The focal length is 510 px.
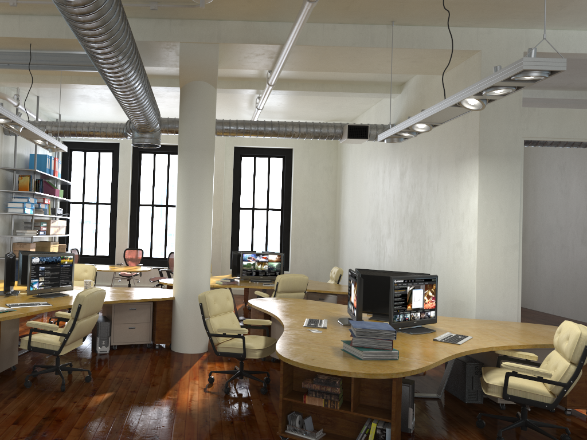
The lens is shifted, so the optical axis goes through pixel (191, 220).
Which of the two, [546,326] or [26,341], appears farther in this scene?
[546,326]

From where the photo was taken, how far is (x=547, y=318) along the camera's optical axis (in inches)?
438

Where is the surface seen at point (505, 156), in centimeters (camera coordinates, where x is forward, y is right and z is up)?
(657, 406, 82)

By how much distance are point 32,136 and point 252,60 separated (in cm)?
328

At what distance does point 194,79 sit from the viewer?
6.93m

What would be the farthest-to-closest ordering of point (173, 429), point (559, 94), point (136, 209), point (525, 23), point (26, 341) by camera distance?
point (136, 209)
point (559, 94)
point (525, 23)
point (26, 341)
point (173, 429)

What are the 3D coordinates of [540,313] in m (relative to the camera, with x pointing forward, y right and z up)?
(11.99, 8.23, -2.20)

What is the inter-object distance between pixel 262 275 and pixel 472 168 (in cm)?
408

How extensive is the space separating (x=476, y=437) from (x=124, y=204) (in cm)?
1044

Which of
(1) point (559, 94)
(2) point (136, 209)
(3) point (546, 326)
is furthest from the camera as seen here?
(2) point (136, 209)

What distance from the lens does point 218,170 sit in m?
13.3

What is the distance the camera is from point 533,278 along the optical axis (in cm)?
1253

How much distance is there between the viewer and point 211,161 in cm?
703

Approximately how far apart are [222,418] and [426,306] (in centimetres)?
241

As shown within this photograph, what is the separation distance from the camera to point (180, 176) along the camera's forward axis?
7.02 meters

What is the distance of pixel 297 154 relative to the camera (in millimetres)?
13535

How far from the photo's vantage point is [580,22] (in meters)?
6.34

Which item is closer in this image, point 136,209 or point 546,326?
point 546,326

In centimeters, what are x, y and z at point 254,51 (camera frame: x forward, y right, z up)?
(695, 85, 230)

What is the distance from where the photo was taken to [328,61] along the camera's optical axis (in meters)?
7.24

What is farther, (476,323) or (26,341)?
(476,323)

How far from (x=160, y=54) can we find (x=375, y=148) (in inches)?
216

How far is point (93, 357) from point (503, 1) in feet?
21.4
